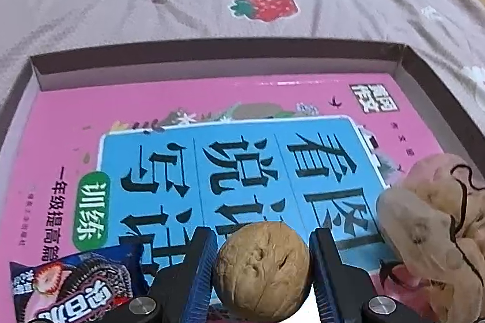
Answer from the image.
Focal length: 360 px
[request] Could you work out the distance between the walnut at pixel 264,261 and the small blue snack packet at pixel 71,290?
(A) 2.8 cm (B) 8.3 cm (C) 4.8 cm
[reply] B
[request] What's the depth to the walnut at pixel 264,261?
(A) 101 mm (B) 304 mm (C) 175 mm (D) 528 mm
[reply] A
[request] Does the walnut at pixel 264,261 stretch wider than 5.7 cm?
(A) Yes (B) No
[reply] B
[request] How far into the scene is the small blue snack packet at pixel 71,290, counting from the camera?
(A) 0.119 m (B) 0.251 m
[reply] A
